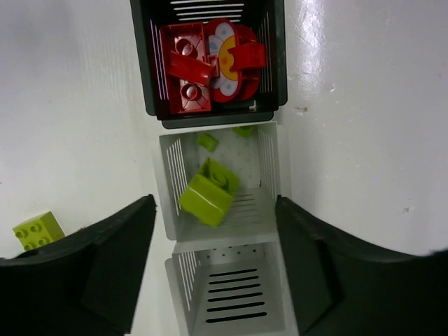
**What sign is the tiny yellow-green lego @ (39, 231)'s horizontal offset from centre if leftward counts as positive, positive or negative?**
positive

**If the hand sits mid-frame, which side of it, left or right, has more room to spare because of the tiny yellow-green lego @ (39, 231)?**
right

